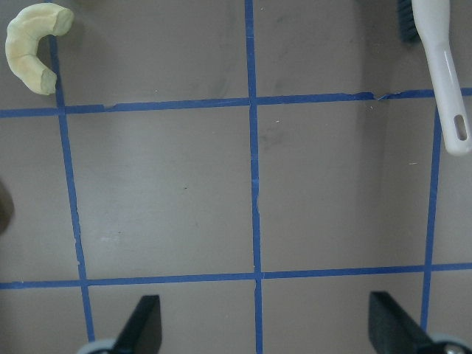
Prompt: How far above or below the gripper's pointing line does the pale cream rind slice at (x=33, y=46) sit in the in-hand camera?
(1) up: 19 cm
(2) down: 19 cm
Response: 1

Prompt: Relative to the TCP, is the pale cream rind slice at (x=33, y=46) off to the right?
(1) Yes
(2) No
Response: 2

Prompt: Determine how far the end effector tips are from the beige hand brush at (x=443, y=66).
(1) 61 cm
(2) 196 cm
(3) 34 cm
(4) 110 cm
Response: 3

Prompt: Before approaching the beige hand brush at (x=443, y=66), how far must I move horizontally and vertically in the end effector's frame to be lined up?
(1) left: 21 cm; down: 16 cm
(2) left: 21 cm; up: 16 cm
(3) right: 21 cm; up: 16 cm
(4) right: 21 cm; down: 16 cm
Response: 3

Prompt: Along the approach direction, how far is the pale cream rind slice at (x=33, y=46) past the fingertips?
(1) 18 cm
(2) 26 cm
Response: 2

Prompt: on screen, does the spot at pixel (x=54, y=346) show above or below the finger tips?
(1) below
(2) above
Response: 1

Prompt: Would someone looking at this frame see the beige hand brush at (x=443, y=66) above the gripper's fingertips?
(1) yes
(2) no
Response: 1

